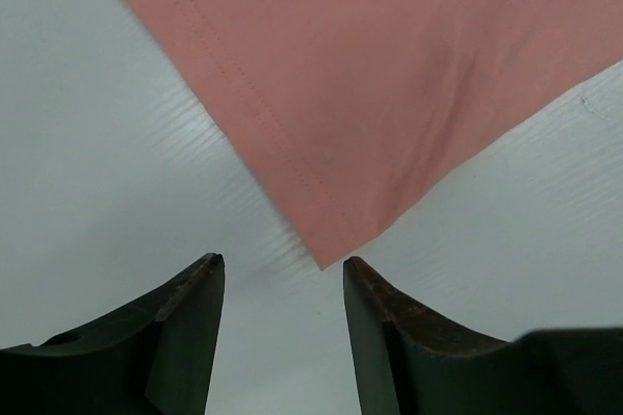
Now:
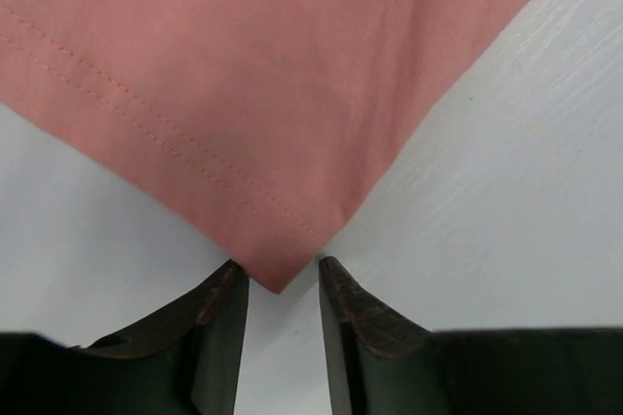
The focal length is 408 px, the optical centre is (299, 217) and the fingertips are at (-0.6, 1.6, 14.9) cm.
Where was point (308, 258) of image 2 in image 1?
[347, 251]
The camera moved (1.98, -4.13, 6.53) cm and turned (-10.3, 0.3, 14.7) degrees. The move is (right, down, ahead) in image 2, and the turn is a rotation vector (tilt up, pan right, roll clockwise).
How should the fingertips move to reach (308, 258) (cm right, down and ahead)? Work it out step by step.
Same point in image 1: (347, 251)
Lens distortion: small
Corrected for the turn = (347, 251) rotated by (10.3, -0.3, -14.7) degrees = (343, 165)
Disparity in y = 165 - 258 = -93 px
Pixels from centre = 165 - 217 = -52 px
Depth = (focal length · move down - pixels from centre · move ahead) / disparity = (408 · (-4.13) - (-52) · 6.53) / (-93) = (-1685.04 - (-339.56)) / (-93) = -1345.48 / (-93) = 14.5 cm
Right of the camera = (x - centre x) · depth / focal length = (308 - 299) · 14.5 / 408 = 0.3 cm
Down from the camera = (y - centre y) · depth / focal length = (258 - 217) · 14.5 / 408 = 1.5 cm
From the fingertips = (right, down, depth) - fingertips = (0.3, 1.5, 14.5) - (-0.6, 1.6, 14.9) = (0.9, -0.1, -0.4) cm
Would the fingertips close on that exact spot? yes
